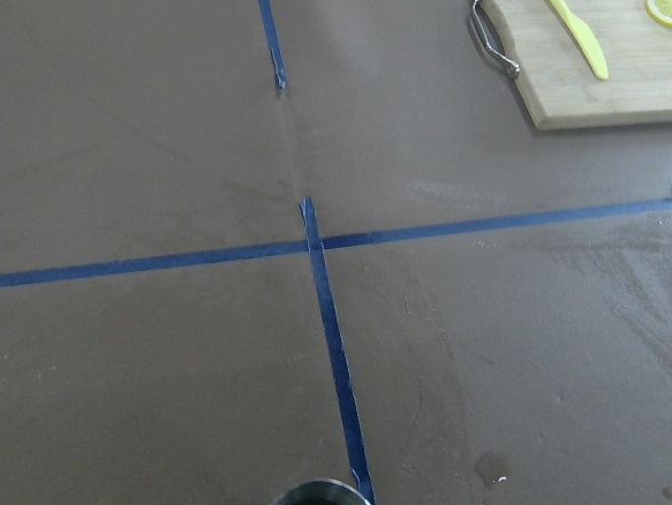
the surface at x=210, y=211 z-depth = 390 millimetres.
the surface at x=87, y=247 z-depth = 365 millimetres.
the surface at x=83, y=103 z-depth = 421 millimetres.
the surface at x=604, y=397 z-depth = 360 millimetres.
